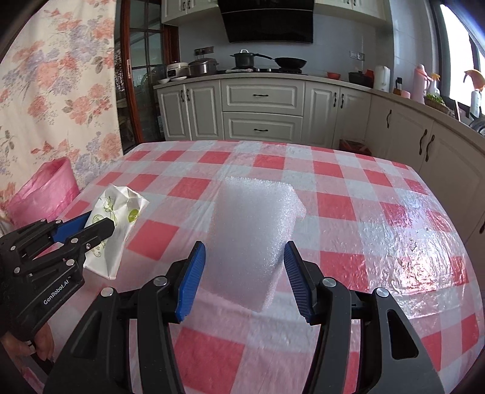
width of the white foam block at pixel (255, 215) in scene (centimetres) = 5.1
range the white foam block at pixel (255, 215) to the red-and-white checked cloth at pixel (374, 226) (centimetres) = 20.0
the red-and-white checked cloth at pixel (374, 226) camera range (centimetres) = 21.1
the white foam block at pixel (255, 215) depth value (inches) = 4.6
